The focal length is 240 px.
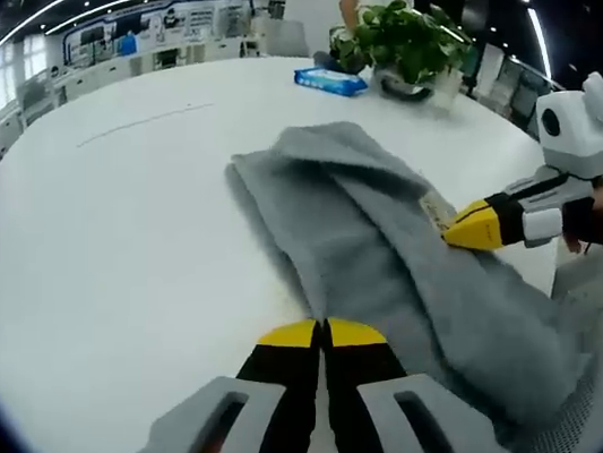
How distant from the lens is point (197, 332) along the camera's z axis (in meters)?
0.12

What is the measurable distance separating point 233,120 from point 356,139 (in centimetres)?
19.7

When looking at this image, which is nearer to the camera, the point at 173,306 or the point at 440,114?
the point at 173,306

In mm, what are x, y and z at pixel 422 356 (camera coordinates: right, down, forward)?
(66, 73, 107)

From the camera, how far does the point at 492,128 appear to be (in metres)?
0.66

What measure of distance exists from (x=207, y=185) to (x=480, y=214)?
0.777 ft

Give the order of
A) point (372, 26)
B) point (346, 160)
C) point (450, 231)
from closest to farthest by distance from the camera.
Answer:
point (450, 231)
point (346, 160)
point (372, 26)

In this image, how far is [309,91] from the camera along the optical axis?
1.607 feet

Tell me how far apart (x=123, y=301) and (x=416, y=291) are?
7.74 inches

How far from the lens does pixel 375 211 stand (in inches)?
6.62

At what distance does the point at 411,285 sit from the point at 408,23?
0.62 meters

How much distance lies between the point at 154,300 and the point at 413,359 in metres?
0.16

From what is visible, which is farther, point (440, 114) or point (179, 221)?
point (440, 114)

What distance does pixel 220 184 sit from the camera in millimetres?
220

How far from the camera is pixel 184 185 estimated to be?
21.4 cm

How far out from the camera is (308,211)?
182 millimetres

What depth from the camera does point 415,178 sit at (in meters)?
0.18

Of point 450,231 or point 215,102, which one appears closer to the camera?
point 450,231

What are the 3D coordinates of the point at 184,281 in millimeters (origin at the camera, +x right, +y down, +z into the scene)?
(-80, 37, 147)

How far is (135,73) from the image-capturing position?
5.775 feet

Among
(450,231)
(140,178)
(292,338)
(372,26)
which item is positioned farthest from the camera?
(372,26)

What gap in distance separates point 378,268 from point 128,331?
16.9cm

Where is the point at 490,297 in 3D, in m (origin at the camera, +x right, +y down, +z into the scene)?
(0.126, 0.049, 0.119)
